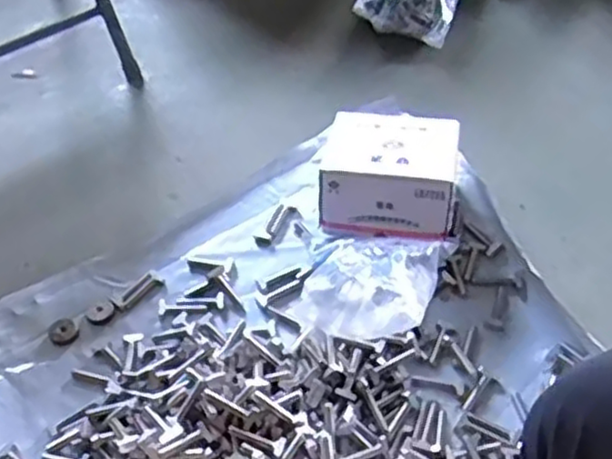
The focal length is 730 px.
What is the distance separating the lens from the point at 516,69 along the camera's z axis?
1.062 m

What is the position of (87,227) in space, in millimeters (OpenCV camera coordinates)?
(-266, -1, 891)

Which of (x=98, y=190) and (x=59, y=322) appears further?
(x=98, y=190)

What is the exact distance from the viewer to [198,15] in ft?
3.862

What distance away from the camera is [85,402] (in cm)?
74.2

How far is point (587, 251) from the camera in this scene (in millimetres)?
879

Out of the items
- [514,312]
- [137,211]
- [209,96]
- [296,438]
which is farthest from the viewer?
[209,96]

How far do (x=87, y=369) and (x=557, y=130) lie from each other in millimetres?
644

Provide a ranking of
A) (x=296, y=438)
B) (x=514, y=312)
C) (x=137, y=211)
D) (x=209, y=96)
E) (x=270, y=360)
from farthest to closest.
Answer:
(x=209, y=96)
(x=137, y=211)
(x=514, y=312)
(x=270, y=360)
(x=296, y=438)

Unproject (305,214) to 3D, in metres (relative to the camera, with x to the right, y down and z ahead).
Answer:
(-0.001, -0.018, 0.894)

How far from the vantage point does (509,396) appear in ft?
2.402

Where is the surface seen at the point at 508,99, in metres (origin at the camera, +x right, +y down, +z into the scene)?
(0.275, -0.175, 1.012)

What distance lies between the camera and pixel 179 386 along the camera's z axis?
2.245ft

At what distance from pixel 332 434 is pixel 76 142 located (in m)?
0.543

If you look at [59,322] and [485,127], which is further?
[485,127]

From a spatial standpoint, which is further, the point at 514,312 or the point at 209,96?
the point at 209,96

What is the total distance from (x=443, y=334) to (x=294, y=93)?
44.3 centimetres

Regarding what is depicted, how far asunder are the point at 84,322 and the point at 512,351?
18.47 inches

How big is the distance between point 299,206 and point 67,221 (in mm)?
285

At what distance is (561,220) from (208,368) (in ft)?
1.530

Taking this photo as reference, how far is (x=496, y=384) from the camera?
73.9 centimetres

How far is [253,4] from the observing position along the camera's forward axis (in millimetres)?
1179

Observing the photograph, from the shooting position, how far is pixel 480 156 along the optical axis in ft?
3.009
